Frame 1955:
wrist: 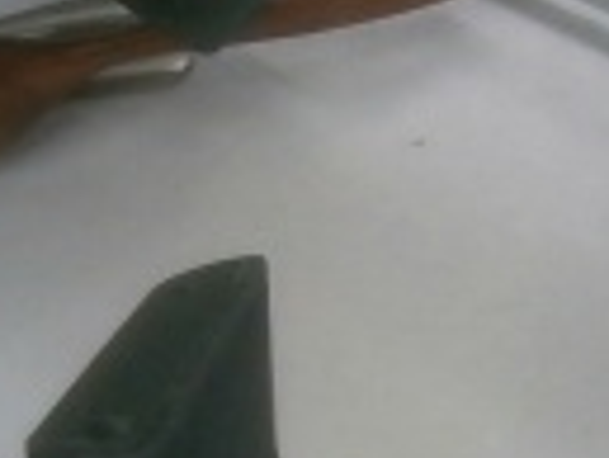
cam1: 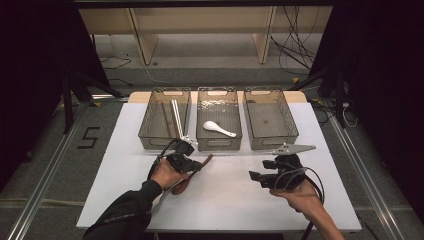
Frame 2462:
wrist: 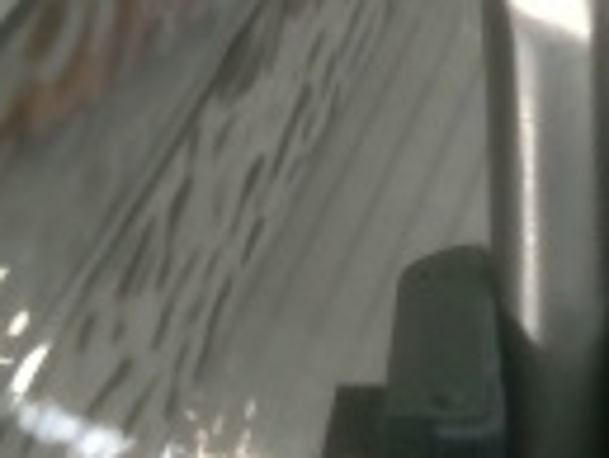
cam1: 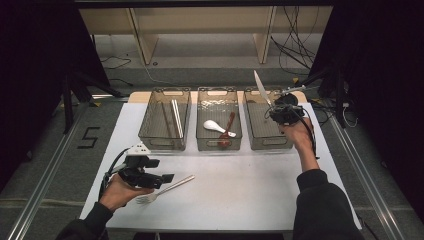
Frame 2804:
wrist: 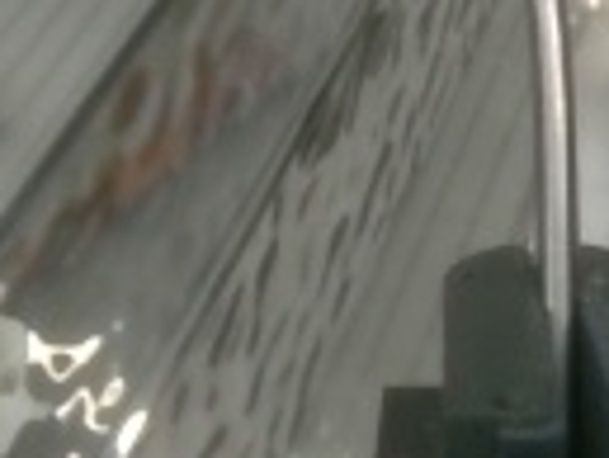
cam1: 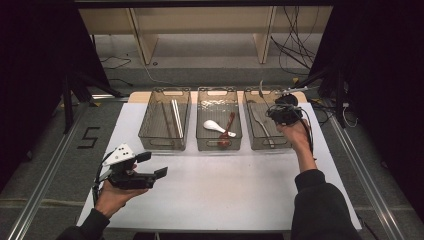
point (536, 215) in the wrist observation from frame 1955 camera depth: 243 mm
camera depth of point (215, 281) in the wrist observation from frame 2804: 170 mm
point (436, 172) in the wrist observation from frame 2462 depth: 256 mm
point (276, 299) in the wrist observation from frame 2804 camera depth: 193 mm
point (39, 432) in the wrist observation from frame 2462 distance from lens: 164 mm
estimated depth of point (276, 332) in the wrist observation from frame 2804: 199 mm
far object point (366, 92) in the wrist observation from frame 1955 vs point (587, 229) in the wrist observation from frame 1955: point (366, 92) in the wrist observation from frame 1955
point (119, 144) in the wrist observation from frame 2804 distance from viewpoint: 200 mm
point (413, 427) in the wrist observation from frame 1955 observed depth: 225 mm
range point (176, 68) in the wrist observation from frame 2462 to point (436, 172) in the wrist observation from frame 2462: 67 mm
